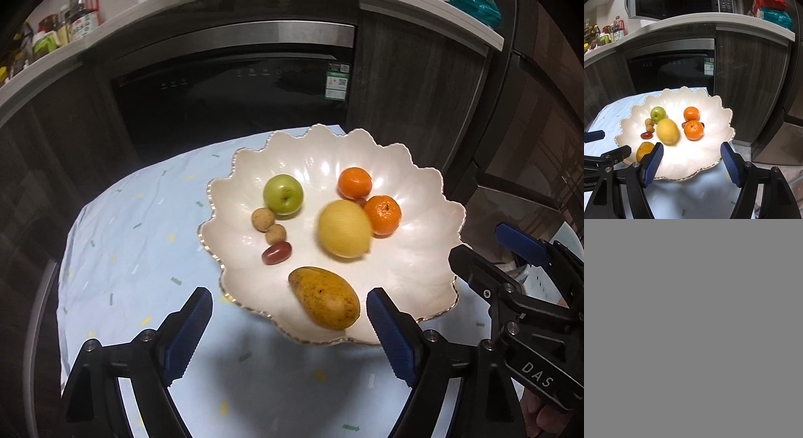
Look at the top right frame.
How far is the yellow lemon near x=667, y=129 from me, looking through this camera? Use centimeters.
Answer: ~22.1 cm.
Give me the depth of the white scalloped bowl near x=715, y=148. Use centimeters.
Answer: ~20.3 cm.
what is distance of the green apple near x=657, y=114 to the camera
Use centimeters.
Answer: ~27.9 cm.
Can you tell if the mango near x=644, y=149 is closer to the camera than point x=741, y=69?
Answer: Yes.
